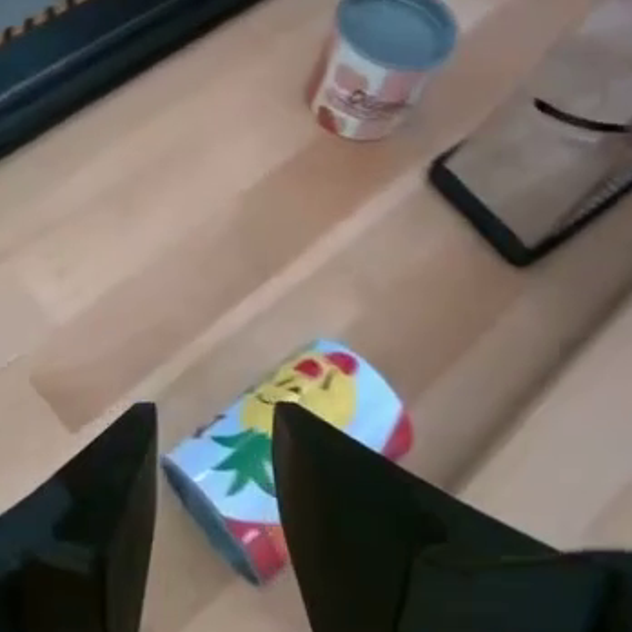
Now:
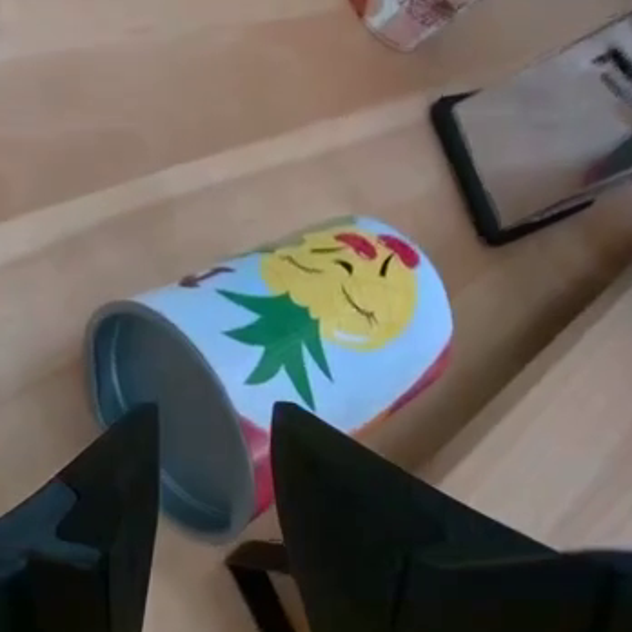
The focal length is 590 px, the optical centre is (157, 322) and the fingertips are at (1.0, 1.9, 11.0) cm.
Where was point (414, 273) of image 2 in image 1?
[353, 378]
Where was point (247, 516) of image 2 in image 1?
[262, 577]
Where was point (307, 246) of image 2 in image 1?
[276, 380]
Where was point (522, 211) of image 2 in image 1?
[534, 232]
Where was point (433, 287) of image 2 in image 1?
[371, 382]
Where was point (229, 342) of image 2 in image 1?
[213, 473]
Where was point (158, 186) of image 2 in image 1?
[199, 347]
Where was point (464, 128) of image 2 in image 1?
[460, 177]
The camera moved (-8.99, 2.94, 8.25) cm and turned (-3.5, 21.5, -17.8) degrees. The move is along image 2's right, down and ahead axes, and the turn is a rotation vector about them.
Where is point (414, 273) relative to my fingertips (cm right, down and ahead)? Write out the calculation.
Same point in image 1: (353, 378)
Lens distortion: small
Without the rotation = (353, 378) rotated by (3.5, -21.5, 17.8) degrees = (108, 361)
Shift in x = 108 − 414 = -306 px
Pixels from centre = 108 − 157 = -49 px
Depth = (focal length × move right − pixels from centre × move ahead) / shift = (590 × (-8.99) − (-49) × 8.25) / (-306) = (-5304.1 − (-404.25)) / (-306) = -4899.85 / (-306) = 16.0 cm
Right of the camera = (x − centre x) × depth / focal length = (414 − 157) × 16.0 / 590 = 7.0 cm
Down from the camera = (y − centre y) × depth / focal length = (273 − 322) × 16.0 / 590 = -1.3 cm
Offset = (right, down, depth) − fingertips = (7.0, -1.3, 16.0) − (1.0, 1.9, 11.0) = (6.0, -3.2, 5.0) cm
Is that point where the fingertips would close? no
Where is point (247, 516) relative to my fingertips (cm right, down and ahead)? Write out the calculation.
Same point in image 1: (262, 577)
Lens distortion: small
Without the rotation = (262, 577) rotated by (3.5, -21.5, 17.8) degrees = (-37, 527)
Shift in x = -37 − 247 = -284 px
Pixels from centre = -37 − 157 = -194 px
Depth = (focal length × move right − pixels from centre × move ahead) / shift = (590 × (-8.99) − (-194) × 8.25) / (-284) = (-5304.1 − (-1600.5)) / (-284) = -3703.6 / (-284) = 13.0 cm
Right of the camera = (x − centre x) × depth / focal length = (247 − 157) × 13.0 / 590 = 2.0 cm
Down from the camera = (y − centre y) × depth / focal length = (516 − 322) × 13.0 / 590 = 4.3 cm
Offset = (right, down, depth) − fingertips = (2.0, 4.3, 13.0) − (1.0, 1.9, 11.0) = (1.0, 2.4, 2.0) cm
Is that point where the fingertips would close? no
